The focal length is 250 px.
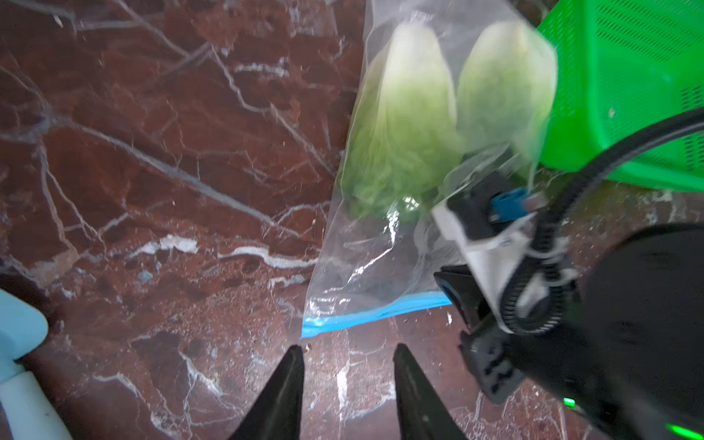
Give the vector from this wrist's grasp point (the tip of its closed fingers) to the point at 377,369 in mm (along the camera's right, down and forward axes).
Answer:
(28, 101, 170)

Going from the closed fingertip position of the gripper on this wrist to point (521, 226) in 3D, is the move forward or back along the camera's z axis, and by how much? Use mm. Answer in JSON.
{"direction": "forward", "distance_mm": 51}

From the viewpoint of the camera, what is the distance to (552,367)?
0.142 metres

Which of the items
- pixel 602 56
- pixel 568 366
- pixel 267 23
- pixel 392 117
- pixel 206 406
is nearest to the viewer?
pixel 568 366

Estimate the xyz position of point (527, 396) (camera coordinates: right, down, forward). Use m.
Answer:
(0.222, 0.210, 0.309)

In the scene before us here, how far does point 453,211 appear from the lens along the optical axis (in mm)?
155

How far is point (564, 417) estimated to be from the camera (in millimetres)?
321

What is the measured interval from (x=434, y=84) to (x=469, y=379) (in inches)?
11.98

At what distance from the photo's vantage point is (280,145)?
0.261 metres

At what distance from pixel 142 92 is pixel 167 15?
7.9 cm

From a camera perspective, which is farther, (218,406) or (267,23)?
(267,23)

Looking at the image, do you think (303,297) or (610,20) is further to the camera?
(610,20)

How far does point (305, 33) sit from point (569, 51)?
299mm

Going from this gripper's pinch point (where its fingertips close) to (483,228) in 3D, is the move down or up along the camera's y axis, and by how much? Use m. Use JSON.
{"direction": "up", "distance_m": 0.045}

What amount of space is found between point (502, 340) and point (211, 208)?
0.860 feet

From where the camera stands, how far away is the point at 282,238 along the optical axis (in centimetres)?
25.3

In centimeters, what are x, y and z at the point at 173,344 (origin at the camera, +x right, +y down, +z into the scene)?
(-15.9, 10.6, 22.2)

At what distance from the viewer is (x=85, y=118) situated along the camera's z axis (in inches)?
8.66

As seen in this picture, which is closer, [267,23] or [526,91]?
[526,91]

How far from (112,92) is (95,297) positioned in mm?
173

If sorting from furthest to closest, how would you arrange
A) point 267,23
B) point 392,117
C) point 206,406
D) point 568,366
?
point 267,23 → point 206,406 → point 392,117 → point 568,366

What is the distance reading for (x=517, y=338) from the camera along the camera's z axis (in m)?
0.162

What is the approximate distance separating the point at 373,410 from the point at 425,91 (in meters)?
0.296

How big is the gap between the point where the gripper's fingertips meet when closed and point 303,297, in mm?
167

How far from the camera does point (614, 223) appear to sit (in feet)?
1.239

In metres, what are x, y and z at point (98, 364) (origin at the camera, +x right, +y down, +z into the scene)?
(-0.212, 0.115, 0.207)

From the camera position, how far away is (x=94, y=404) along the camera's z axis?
0.204m
